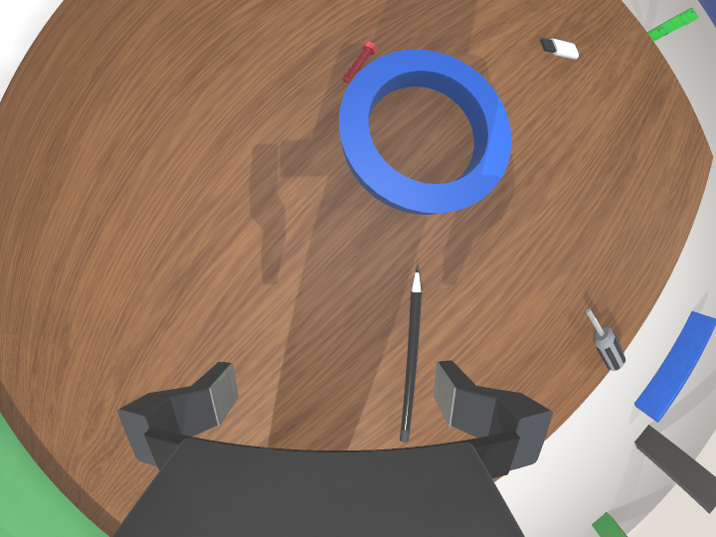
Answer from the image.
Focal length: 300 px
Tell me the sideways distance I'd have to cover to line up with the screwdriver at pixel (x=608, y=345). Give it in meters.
right by 0.232
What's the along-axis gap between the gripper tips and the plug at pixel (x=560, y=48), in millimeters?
36
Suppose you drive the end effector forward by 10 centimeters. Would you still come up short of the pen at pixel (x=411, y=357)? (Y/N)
N.
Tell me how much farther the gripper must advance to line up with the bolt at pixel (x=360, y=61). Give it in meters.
0.043
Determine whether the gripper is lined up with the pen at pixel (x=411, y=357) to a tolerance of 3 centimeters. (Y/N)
N.
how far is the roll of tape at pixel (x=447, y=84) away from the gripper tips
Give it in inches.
7.8
